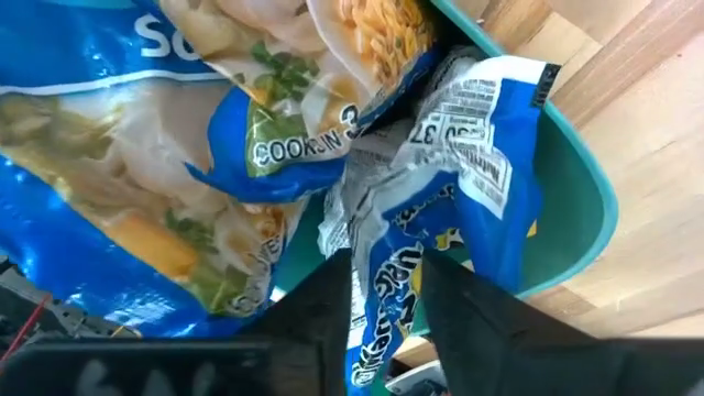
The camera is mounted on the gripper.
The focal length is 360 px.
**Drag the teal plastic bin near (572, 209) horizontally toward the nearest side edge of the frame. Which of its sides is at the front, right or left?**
right

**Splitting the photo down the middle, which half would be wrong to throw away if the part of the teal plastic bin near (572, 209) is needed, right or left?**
right

